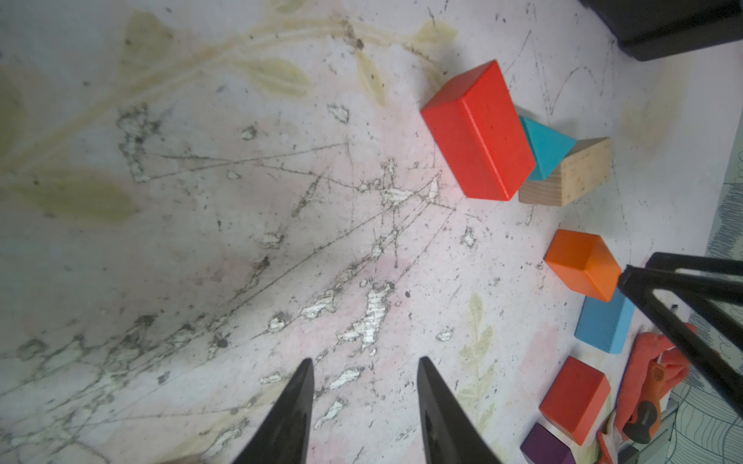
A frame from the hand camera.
Can you confirm the triangle @ 550,145 lies to the right of the end effector? Write 1 for yes and 0 for no.
Answer:
1
Tell me the end-effector-frame translation to the red block @ 470,116. Answer in cm.
Answer:
4.7 cm to the right, 7.6 cm up, 6.5 cm forward
Give the along-axis distance from the fingertip plane to the triangle @ 550,145. Answer in cm.
Answer:
Approx. 9.0 cm
